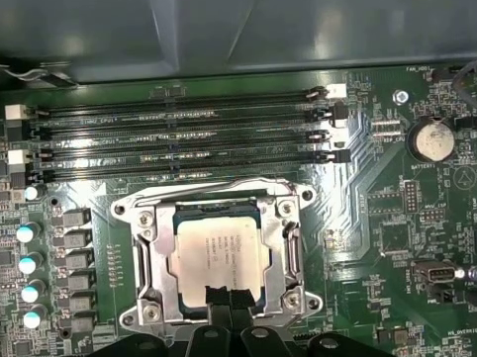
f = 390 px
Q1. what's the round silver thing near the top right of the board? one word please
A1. battery

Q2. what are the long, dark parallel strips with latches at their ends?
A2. they're memory slots for ram sticks.

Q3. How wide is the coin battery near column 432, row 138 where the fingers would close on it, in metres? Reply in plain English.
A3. Close to 0.023 m.

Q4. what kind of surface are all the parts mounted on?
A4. they're mounted on a green computer circuit board.

